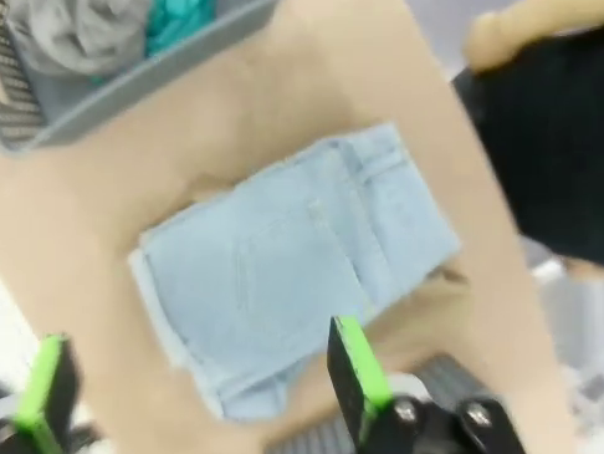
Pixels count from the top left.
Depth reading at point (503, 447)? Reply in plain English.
Roughly 8.2 centimetres.

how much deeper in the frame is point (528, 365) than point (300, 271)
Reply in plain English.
Depth difference is 9.8 centimetres.

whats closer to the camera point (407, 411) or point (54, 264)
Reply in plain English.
Closer: point (407, 411)

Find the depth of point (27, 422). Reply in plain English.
8.5 centimetres.

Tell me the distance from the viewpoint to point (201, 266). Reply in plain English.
Around 39.4 centimetres.

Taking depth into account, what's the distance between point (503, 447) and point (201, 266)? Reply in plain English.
Estimated: 33.9 centimetres.

